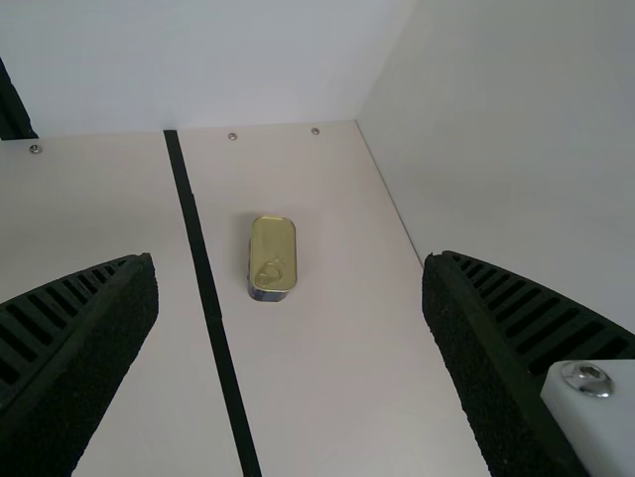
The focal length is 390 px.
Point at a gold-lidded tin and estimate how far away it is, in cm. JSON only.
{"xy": [272, 277], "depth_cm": 46.1}
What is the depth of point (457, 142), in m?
0.499
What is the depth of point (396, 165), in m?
0.616
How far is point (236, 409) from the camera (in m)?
0.424
